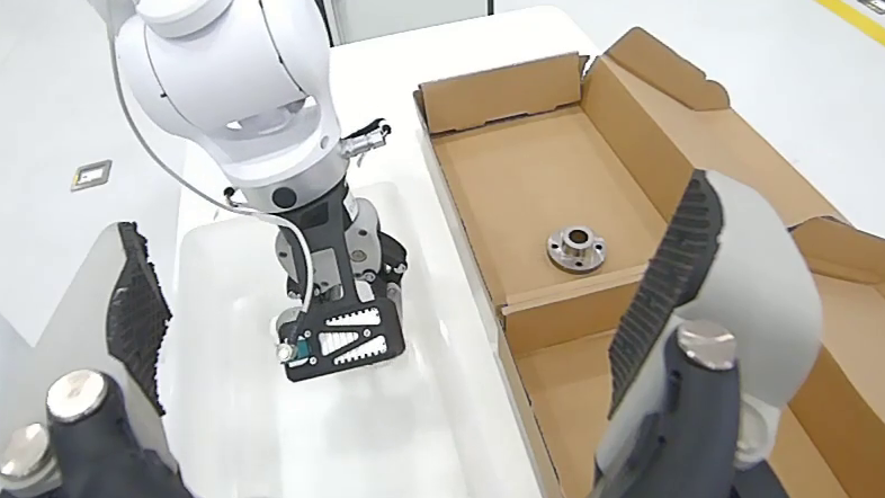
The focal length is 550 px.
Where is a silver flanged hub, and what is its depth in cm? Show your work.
Location: (577, 250)
Endpoints: (547, 249), (605, 249)
Span in the image = 605 - 547 = 58 px
Real span ≈ 5.7 cm
Distance = focal length * real span / span in the image = 550 * 5.7 / 58 = 54.1 cm
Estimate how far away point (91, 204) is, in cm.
167.0
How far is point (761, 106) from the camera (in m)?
1.681
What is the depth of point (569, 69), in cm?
67.4
